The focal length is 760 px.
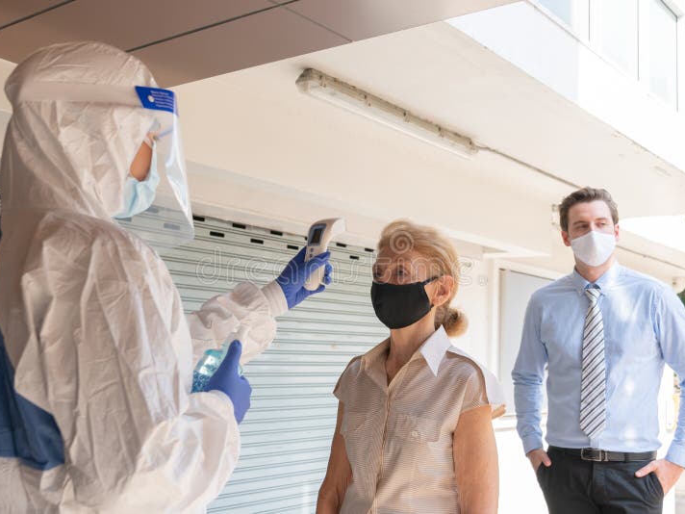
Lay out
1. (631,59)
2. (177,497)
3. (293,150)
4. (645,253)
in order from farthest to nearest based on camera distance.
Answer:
(645,253), (631,59), (293,150), (177,497)

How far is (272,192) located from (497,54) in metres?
2.06

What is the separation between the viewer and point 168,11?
9.47 ft

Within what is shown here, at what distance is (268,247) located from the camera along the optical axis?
567 centimetres

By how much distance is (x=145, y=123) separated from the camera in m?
1.93

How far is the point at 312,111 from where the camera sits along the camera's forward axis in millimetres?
5234

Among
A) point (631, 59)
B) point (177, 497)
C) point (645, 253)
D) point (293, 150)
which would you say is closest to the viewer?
point (177, 497)

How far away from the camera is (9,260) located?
67.9 inches

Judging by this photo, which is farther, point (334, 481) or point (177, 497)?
point (334, 481)

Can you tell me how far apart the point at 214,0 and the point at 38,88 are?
1.11 metres

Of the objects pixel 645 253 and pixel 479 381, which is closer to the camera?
pixel 479 381

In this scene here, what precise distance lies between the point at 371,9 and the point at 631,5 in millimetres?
5269

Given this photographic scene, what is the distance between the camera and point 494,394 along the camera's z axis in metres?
2.57

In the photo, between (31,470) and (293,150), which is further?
(293,150)

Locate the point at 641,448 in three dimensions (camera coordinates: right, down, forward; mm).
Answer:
(1319, 843, 3351)

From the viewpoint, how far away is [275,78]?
4.60 m

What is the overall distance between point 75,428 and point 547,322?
2.60 m

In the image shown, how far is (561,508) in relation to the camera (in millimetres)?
3366

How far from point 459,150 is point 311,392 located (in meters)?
2.22

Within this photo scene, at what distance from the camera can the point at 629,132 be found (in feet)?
17.9

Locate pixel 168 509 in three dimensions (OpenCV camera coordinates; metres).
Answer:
(-0.37, 0.54, 1.62)

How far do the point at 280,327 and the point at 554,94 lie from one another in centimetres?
258

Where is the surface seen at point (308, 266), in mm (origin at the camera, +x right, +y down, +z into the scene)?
(-118, 31, 2615)
